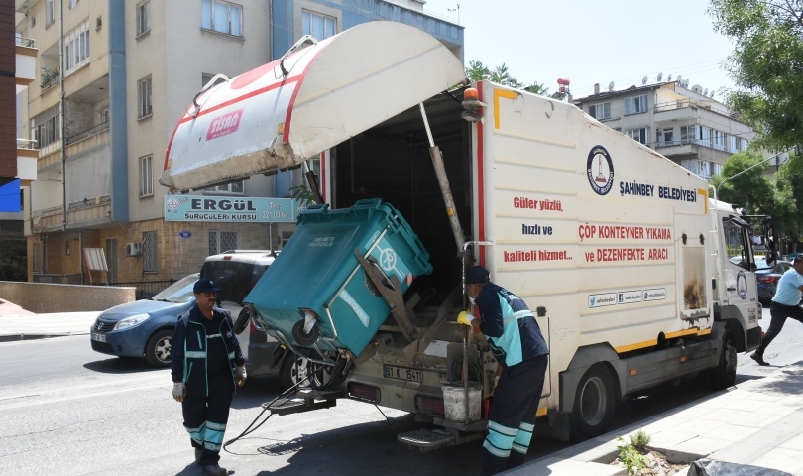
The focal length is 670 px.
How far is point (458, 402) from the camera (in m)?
4.715
